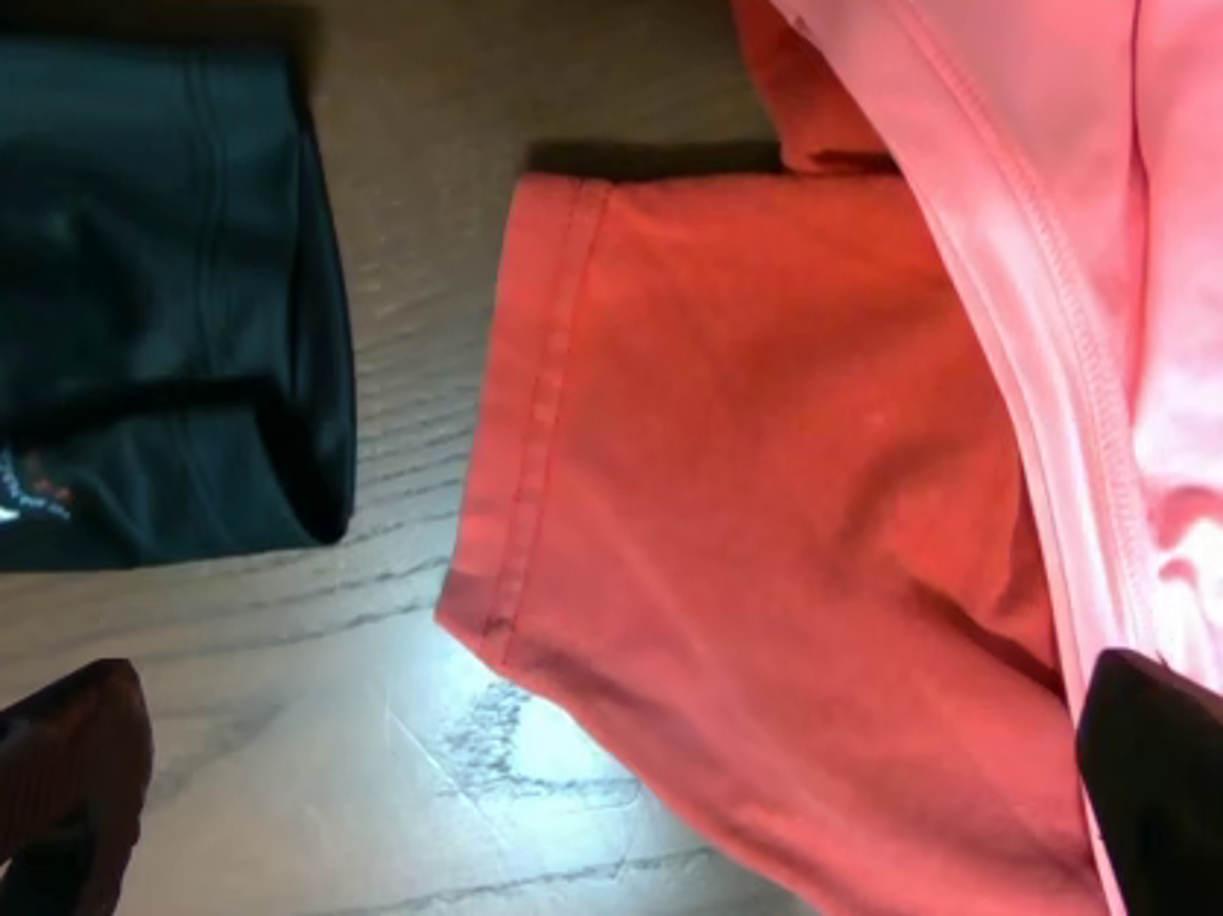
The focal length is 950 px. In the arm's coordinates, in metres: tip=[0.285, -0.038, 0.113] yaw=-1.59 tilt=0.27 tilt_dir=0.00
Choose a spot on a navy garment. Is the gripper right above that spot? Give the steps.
Navy garment: at (19, 364)
Spot straight below the gripper: (611, 458)
Offset right in the image ~ -0.135 m
Offset up in the image ~ 0.019 m
Image right, in the arm's axes = (cos(yaw), sin(yaw)) = (cos(-1.59), sin(-1.59)) = (-0.019, -1.000)
Image up, in the arm's axes = (-sin(yaw), cos(yaw)) = (1.000, -0.019)
Move = offset right * image right + offset up * image up = -0.135 * (-0.019, -1.000) + 0.019 * (1.000, -0.019) = (0.022, 0.135) m
Target = tip + move = (0.285, -0.038) + (0.022, 0.135) = (0.307, 0.097) m
Distance to move = sqrt(0.022**2 + 0.135**2) = 0.137 m
Lined up (within 0.02 m)? 0.137 >= 0.02, so no
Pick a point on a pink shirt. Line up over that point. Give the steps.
Pink shirt: at (1189, 65)
Spot straight below the gripper: (611, 458)
Offset right in the image ~ 0.114 m
Offset up in the image ~ 0.084 m
Image right, in the arm's axes = (cos(yaw), sin(yaw)) = (cos(-1.59), sin(-1.59)) = (-0.019, -1.000)
Image up, in the arm's axes = (-sin(yaw), cos(yaw)) = (1.000, -0.019)
Move = offset right * image right + offset up * image up = 0.114 * (-0.019, -1.000) + 0.084 * (1.000, -0.019) = (0.082, -0.116) m
Target = tip + move = (0.285, -0.038) + (0.082, -0.116) = (0.367, -0.154) m
Distance to move = sqrt(0.082**2 + (-0.116)**2) = 0.142 m
Lined up before moving (within 0.02 m)? 0.142 >= 0.02, so no
